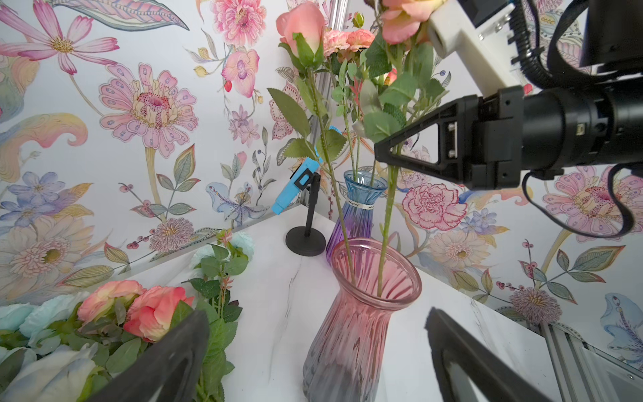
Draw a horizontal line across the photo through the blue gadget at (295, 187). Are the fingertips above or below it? below
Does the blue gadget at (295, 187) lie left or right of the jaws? left
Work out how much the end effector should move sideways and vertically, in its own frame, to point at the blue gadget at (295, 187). 2.1 inches to the left, 5.0 inches down
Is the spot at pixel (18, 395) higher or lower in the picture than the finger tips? lower
